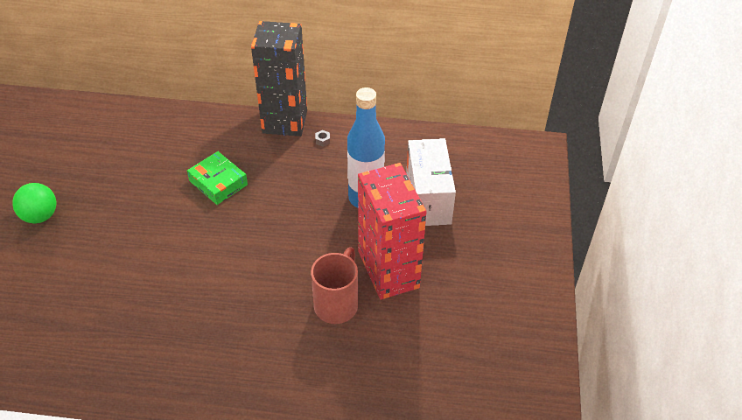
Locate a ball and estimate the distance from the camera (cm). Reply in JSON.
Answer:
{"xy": [34, 203], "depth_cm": 131.7}

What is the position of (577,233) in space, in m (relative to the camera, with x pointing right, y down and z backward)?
(0.599, 0.067, -2.378)

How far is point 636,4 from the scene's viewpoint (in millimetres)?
2297

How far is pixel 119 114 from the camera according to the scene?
60.55 inches

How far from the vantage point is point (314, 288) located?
1196mm

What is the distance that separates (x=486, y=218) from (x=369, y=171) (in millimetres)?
280

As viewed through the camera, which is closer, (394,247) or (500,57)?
(394,247)

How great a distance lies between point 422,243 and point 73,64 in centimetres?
114.1

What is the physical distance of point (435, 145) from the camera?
4.508 ft

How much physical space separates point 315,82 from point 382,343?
84.4 cm

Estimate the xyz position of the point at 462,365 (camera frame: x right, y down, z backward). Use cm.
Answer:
(13.3, 22.6, -119.3)

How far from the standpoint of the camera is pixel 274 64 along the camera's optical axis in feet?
4.52

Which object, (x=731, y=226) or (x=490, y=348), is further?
(x=490, y=348)

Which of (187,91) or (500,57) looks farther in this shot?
(187,91)

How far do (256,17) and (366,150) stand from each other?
0.63m

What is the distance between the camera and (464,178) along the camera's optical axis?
4.710 feet

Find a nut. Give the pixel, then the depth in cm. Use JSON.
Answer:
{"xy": [322, 136], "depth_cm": 149.7}

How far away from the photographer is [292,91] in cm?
142.1

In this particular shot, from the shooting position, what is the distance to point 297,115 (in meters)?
1.46
